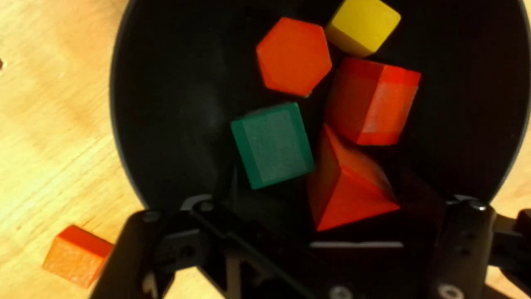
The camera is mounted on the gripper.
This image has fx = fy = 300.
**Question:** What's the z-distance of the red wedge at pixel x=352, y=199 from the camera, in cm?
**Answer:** 14.7 centimetres

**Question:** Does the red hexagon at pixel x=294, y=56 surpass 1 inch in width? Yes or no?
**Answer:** yes

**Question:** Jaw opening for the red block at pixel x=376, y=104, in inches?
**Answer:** 1.7 inches

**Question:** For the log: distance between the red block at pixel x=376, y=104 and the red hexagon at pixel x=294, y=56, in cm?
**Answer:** 4.6 centimetres

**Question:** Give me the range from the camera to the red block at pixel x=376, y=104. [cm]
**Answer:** 14.6 centimetres

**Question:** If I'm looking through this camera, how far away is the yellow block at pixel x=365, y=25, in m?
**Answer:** 0.150 metres

